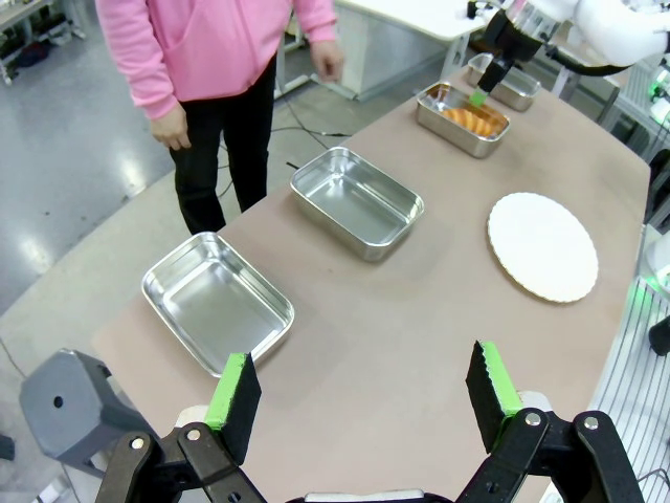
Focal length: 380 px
Operator: Which has the larger distance to the camera, pixel (x=603, y=302) or pixel (x=385, y=50)?
Robot: pixel (x=385, y=50)
Operator: What is the distance between the camera and pixel (x=309, y=297) in centimetres?
Robot: 51.6
Operator: Find the real distance, not the image one, between pixel (x=534, y=179) and pixel (x=277, y=385). Report lengths in centimetres.
Robot: 61.7
Operator: Depth to pixel (x=534, y=179), please. Report lengths in centimetres.
Robot: 68.7
Operator: Estimate depth: pixel (x=277, y=385). Report lengths in centimetres.
Robot: 44.8
Operator: Say which is nearer to the lens: pixel (x=353, y=312) or pixel (x=136, y=138).
Robot: pixel (x=353, y=312)
